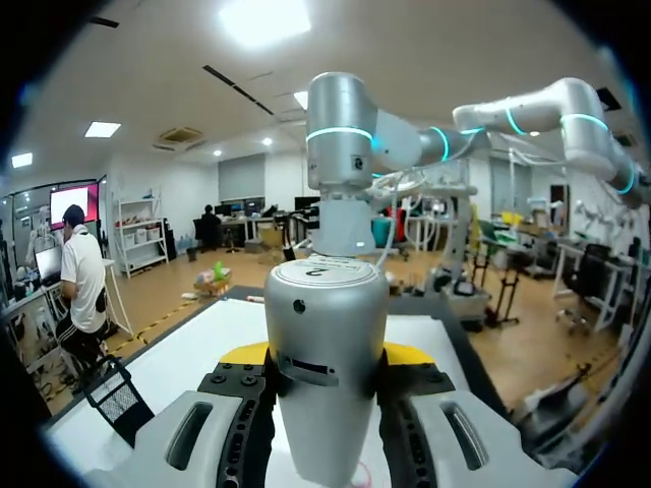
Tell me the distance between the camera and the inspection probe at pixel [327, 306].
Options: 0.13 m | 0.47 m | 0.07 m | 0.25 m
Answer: 0.07 m
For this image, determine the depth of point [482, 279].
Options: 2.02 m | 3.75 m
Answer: 2.02 m
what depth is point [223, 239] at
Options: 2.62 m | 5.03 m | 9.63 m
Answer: 5.03 m
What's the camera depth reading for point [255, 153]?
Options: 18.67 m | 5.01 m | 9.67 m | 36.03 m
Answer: 5.01 m
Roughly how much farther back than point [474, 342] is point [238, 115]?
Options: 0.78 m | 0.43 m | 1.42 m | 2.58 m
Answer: 1.42 m
